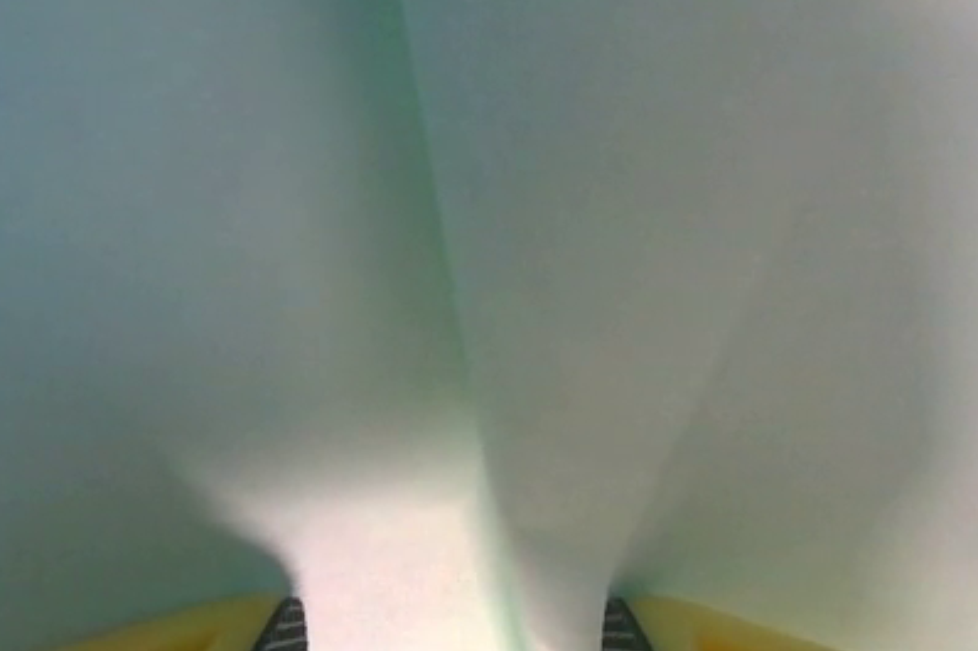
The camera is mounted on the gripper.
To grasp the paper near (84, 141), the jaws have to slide left.
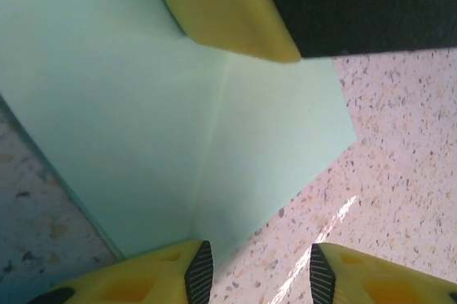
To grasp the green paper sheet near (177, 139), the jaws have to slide left.
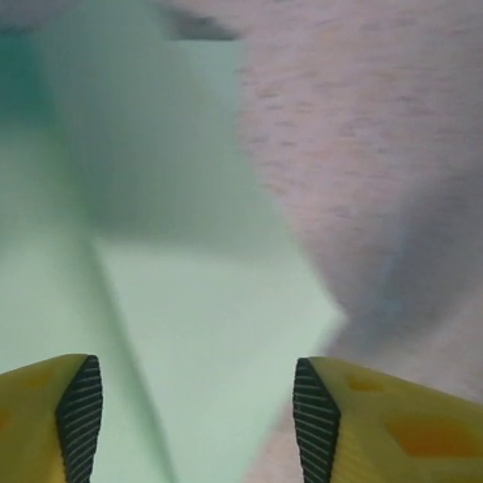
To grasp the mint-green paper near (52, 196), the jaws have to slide left.
